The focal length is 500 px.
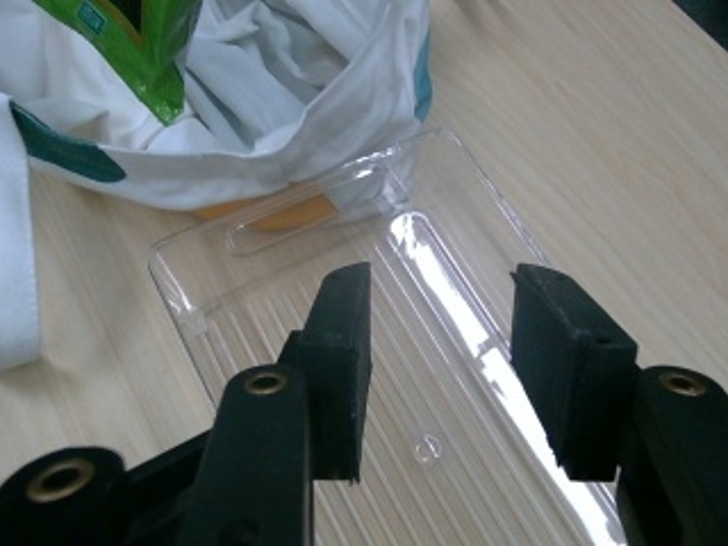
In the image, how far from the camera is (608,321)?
7.6 centimetres

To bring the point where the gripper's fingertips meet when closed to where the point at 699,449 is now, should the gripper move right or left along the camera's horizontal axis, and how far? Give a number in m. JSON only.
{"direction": "right", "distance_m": 0.022}

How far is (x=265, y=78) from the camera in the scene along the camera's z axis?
327mm

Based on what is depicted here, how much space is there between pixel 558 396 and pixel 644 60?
1.370 feet

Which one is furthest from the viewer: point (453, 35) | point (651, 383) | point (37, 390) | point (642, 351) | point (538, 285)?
point (453, 35)

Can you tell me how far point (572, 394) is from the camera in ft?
0.242

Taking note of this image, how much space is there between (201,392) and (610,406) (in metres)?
0.231

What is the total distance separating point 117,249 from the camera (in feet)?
0.963

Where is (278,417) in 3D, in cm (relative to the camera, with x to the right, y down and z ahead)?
(-1.1, 1.8, 6.4)

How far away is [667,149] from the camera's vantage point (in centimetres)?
35.3

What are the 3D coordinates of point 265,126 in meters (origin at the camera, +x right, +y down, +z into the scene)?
(-0.061, -0.092, 0.313)

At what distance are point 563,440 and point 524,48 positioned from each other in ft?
1.246

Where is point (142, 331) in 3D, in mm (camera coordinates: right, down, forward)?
(-119, 31, 275)

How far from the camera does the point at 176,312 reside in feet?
0.916

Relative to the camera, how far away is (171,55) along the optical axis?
0.598ft

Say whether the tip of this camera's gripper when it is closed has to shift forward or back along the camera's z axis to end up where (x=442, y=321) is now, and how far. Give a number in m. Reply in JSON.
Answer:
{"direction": "forward", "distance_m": 0.176}

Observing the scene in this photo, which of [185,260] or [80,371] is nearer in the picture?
[80,371]

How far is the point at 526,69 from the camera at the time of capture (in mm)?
373

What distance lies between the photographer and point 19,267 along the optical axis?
228 millimetres

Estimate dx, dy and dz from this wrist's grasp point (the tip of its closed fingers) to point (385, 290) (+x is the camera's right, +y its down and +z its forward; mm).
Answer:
(-4, 4, 182)

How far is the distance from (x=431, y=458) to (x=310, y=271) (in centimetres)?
12.4

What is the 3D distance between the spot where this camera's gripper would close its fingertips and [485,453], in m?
0.180

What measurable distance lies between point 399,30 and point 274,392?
21.9 centimetres

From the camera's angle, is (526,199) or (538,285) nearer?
(538,285)

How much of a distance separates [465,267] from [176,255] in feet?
0.561

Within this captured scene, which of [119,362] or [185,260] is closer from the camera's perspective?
[119,362]

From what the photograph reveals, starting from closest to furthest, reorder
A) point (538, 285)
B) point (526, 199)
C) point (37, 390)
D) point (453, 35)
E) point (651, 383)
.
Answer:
point (651, 383) < point (538, 285) < point (37, 390) < point (526, 199) < point (453, 35)
